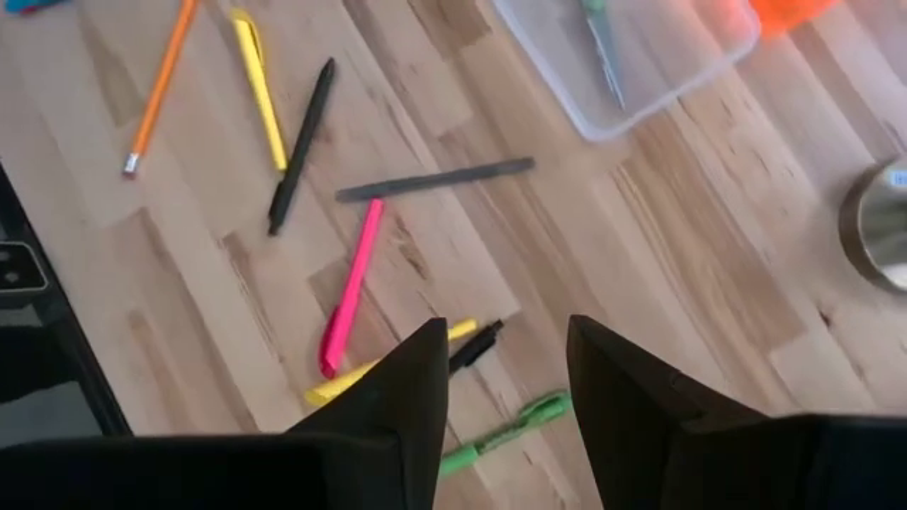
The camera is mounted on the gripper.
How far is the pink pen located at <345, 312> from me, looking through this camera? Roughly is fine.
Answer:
34 cm
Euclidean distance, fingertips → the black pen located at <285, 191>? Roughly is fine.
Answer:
29 cm
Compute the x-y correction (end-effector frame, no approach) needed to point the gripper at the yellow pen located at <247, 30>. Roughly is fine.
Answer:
left by 18 cm; up by 10 cm
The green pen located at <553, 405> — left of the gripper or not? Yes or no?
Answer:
no
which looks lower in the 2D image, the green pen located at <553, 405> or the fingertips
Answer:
the green pen located at <553, 405>
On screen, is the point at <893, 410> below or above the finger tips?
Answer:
below
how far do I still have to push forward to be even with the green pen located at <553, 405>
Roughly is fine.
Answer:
17 cm
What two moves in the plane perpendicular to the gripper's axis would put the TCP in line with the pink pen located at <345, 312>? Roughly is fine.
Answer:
left by 10 cm; down by 10 cm
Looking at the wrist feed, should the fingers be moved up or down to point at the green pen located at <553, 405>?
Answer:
down
